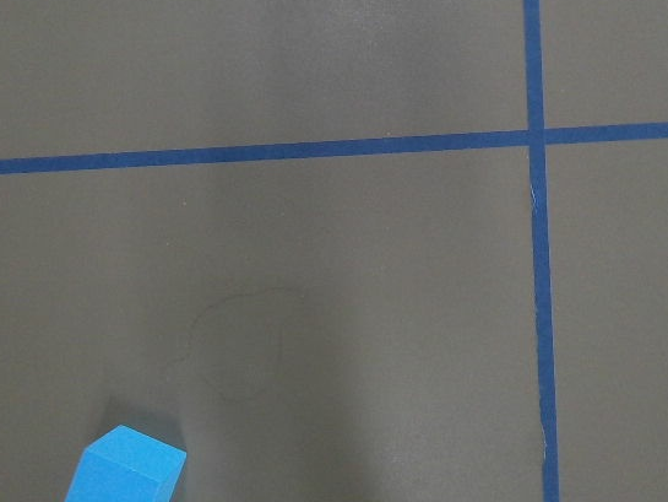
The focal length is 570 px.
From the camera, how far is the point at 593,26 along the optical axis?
0.36 metres

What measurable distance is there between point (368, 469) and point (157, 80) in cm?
29.3

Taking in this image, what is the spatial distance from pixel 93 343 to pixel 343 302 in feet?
0.56

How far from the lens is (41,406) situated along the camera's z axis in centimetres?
38.1

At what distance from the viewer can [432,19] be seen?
1.209 feet

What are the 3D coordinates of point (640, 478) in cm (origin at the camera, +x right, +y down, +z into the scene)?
(19.4, 14.3, 35.9)

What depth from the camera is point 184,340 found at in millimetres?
376

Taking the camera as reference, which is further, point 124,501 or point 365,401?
point 365,401

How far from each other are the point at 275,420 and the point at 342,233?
0.430ft

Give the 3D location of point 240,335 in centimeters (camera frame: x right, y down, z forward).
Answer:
(-6.2, 5.6, 37.4)

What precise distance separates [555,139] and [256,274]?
0.21m

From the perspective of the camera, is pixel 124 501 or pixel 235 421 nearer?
pixel 124 501

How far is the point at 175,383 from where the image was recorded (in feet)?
1.24

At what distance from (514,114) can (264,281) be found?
0.638 feet

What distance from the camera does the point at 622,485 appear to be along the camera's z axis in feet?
1.18

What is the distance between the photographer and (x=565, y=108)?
36.3 cm

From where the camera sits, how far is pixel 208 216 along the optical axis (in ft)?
1.23

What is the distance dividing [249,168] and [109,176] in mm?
96

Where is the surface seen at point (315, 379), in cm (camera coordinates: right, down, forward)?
(-1.2, 8.5, 37.1)

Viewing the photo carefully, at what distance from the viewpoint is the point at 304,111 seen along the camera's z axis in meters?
0.37

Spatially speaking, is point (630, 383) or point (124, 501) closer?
point (124, 501)
